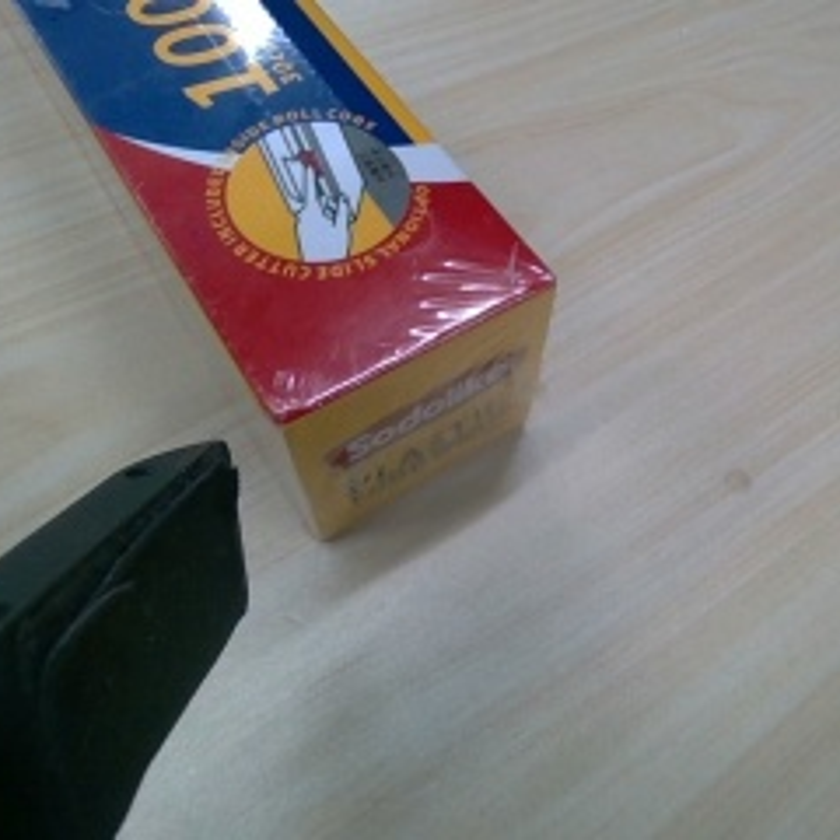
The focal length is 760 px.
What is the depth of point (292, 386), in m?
0.11
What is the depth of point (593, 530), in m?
0.16
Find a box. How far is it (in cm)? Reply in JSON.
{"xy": [341, 264], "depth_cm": 12.0}
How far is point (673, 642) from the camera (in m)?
0.15
